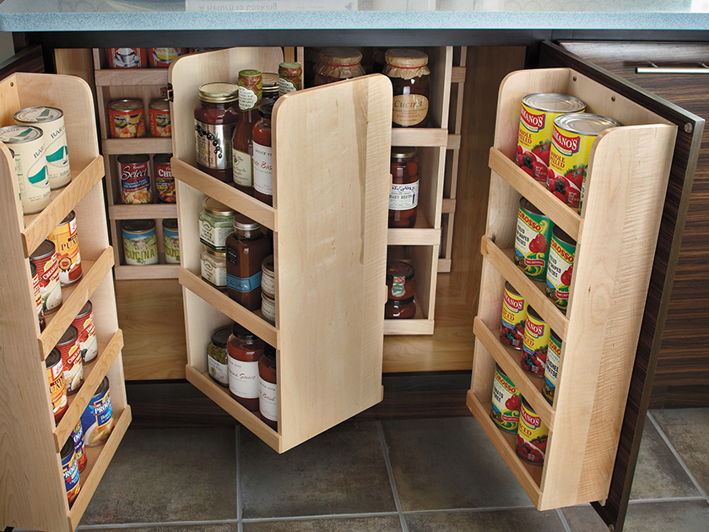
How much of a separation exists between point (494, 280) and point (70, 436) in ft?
3.01

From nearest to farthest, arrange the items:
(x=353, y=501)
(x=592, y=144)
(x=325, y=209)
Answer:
(x=592, y=144)
(x=325, y=209)
(x=353, y=501)

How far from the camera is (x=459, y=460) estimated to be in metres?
1.89

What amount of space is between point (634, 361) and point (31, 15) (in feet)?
4.10

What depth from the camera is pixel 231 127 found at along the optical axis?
4.95 ft

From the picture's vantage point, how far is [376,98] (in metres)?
1.46

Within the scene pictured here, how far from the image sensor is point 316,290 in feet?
5.05

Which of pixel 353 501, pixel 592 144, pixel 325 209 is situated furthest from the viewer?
pixel 353 501

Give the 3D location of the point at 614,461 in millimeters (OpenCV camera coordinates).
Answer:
(483, 364, 1489)

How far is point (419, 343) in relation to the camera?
6.43 feet

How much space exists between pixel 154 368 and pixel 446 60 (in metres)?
0.98

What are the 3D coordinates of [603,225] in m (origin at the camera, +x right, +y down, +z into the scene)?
(0.39, -0.06, 1.26)

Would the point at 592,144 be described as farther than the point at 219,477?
No

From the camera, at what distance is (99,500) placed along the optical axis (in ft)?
5.69

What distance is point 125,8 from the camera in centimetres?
153

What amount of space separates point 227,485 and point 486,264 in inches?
30.3

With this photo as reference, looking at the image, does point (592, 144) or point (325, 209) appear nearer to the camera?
point (592, 144)

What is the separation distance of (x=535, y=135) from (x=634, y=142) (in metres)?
0.24

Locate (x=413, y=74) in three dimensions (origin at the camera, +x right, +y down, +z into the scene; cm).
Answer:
(12, -38, 159)

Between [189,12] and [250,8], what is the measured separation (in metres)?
0.12

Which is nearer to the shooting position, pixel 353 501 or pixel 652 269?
pixel 652 269

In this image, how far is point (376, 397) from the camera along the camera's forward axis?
181 cm

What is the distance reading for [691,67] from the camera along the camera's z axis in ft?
5.27
